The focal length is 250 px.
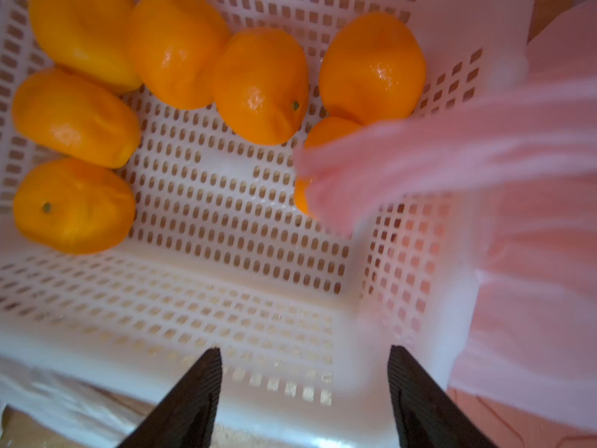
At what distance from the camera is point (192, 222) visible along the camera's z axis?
0.784 feet

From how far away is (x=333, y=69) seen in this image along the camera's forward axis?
0.169 m

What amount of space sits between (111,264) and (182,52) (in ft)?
0.552

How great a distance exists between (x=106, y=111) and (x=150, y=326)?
0.151 metres

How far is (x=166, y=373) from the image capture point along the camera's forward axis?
140 millimetres

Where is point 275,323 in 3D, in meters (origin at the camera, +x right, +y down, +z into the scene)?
(-0.017, 0.070, 0.193)

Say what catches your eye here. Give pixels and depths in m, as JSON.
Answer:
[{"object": "oranges", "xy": [261, 85], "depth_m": 0.162}, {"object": "basket", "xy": [227, 279], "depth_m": 0.232}]

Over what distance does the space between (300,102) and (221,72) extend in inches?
2.23

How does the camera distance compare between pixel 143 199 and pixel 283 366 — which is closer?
pixel 283 366

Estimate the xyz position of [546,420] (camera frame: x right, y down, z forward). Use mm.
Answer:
(170, 125, 169)

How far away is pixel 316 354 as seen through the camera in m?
0.171

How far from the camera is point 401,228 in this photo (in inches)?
6.82

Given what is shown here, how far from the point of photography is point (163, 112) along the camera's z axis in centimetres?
24.0

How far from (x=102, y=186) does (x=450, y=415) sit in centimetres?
25.3

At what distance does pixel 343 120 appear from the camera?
16.9 centimetres

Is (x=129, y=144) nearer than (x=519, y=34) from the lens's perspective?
No

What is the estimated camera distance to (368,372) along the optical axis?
0.520 feet
